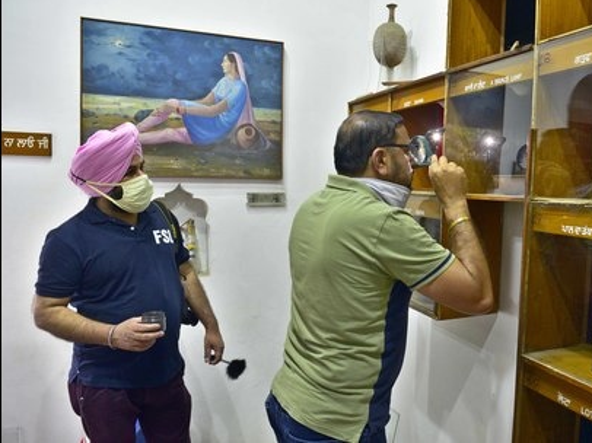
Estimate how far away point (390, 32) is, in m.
2.314
